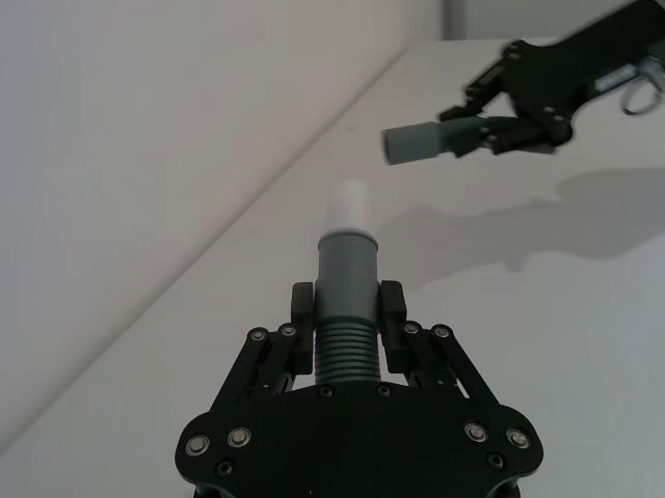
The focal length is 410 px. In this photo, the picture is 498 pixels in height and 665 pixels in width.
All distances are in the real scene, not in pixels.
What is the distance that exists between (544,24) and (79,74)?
83.0cm

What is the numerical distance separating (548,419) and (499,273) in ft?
0.398

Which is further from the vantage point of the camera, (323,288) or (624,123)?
(624,123)

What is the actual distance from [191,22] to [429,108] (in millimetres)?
330

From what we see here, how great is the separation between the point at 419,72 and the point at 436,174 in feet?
0.968

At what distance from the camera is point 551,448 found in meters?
0.238

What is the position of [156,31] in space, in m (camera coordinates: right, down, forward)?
(-0.138, -0.174, 0.320)

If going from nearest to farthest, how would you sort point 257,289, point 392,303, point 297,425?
point 297,425
point 392,303
point 257,289

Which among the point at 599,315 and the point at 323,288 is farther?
the point at 599,315

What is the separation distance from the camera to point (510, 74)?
0.871 feet

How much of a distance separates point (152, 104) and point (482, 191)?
0.315m

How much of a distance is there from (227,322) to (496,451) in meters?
0.279

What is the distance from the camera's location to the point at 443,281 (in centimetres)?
33.8

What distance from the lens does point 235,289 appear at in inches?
14.58

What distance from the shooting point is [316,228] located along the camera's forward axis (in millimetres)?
417

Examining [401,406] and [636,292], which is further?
[636,292]

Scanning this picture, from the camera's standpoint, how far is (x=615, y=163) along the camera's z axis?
40.3 centimetres

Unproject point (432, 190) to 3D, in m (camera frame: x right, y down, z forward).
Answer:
(0.105, -0.063, 0.425)

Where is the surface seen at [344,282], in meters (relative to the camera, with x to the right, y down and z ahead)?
(0.005, 0.012, 0.158)

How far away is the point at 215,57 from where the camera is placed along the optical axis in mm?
378

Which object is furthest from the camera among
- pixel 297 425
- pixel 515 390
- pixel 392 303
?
pixel 515 390

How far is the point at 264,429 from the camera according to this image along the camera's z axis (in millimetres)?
101

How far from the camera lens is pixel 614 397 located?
254mm
